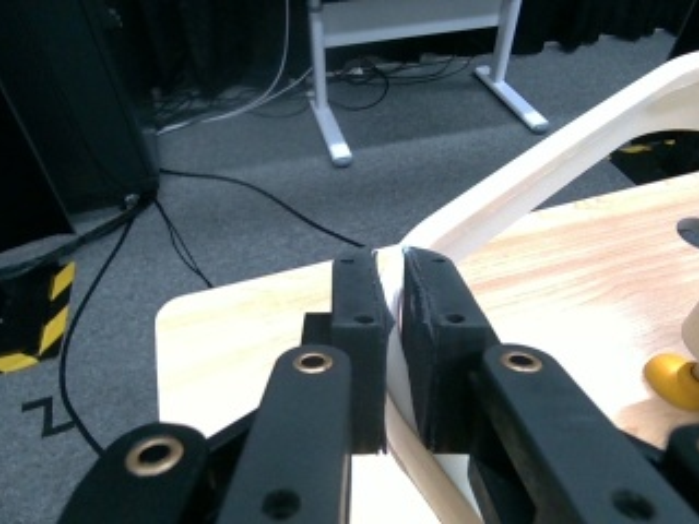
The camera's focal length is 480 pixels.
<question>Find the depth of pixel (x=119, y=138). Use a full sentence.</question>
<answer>The camera is separated from pixel (x=119, y=138) by 1.29 m.</answer>
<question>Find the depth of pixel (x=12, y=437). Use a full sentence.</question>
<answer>The camera is separated from pixel (x=12, y=437) by 0.98 m.</answer>
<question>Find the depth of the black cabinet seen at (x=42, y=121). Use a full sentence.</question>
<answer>The camera is separated from the black cabinet seen at (x=42, y=121) by 1.16 m.</answer>
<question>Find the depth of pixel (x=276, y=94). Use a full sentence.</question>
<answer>The camera is separated from pixel (x=276, y=94) by 1.91 m.</answer>
